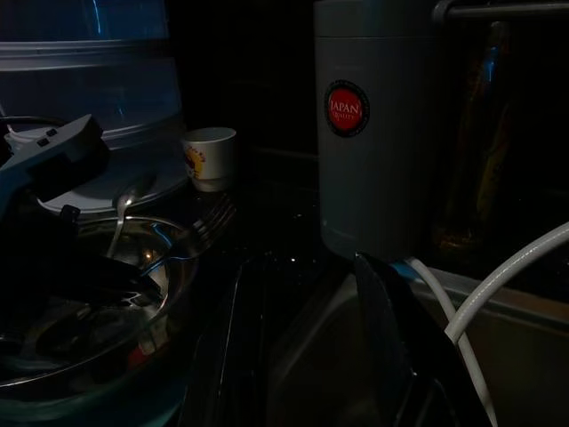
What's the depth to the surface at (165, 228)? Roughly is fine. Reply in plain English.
302 millimeters, roughly.
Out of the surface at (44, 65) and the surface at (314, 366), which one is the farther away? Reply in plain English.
The surface at (44, 65) is more distant.
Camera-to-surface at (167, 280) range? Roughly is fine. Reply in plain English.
Around 268 millimeters.
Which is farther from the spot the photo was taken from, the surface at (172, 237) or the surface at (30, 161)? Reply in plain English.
That would be the surface at (172, 237).
